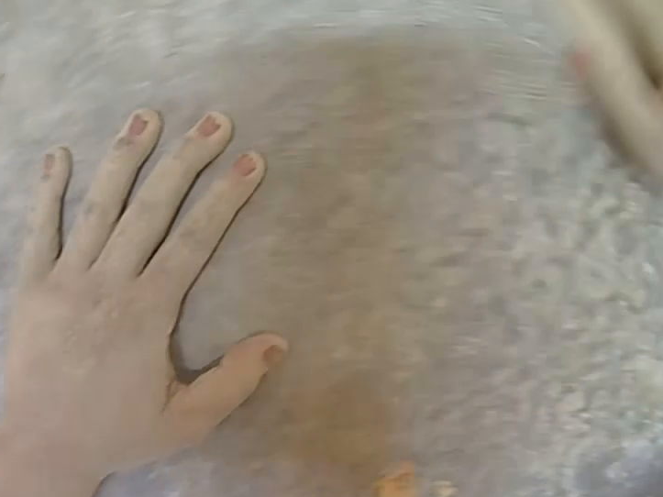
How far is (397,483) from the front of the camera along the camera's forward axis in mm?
273

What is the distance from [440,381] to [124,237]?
161 mm

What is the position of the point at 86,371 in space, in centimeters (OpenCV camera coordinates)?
(-10.5, 4.7, 22.0)

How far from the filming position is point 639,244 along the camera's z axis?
25.5 centimetres

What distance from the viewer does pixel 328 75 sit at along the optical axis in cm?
24.2

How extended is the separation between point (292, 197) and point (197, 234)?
0.145 feet

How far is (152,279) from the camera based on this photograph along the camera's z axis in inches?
9.17

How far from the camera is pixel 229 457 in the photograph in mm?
268

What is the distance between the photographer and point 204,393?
0.238 meters

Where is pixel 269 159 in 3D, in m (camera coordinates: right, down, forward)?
(-0.027, -0.040, 0.246)

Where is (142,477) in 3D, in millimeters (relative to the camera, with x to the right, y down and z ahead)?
(-104, 117, 272)

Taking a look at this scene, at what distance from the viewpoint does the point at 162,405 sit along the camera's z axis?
0.755 ft

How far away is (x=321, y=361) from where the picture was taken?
0.262 meters

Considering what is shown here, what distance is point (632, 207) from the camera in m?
0.252
